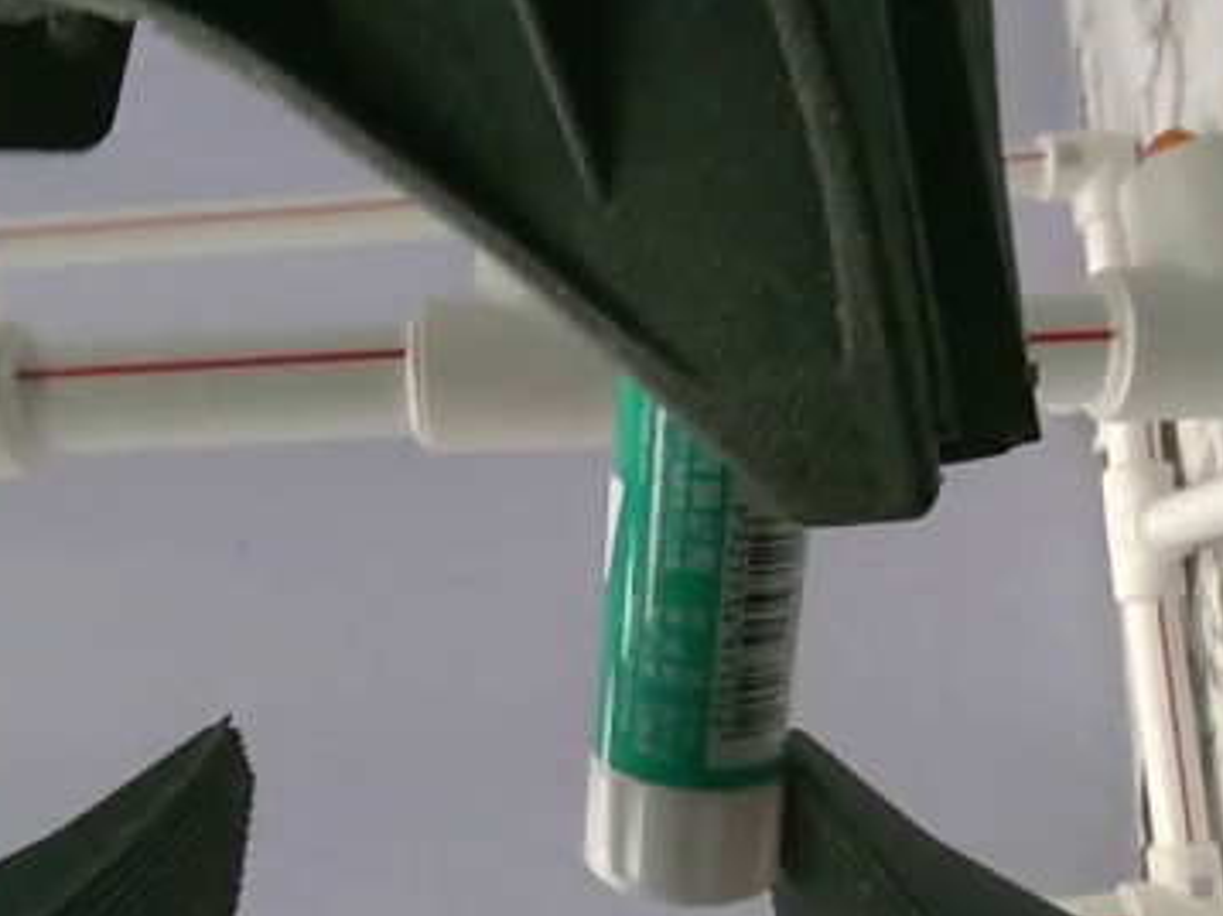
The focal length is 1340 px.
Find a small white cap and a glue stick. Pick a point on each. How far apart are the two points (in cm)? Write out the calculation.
Small white cap: at (698, 849), depth ≈ 12.6 cm
Glue stick: at (705, 569), depth ≈ 11.9 cm
Difference in the image plane ≈ 2.6 cm
Depth difference = 12.6 - 11.9 = 0.7 cm
Total distance = √(difference in the image plane² + depth difference²) = √(2.6² + 0.7²) = 2.7 cm
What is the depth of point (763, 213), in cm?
10.3
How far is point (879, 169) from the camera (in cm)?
9.8
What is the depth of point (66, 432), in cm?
28.4
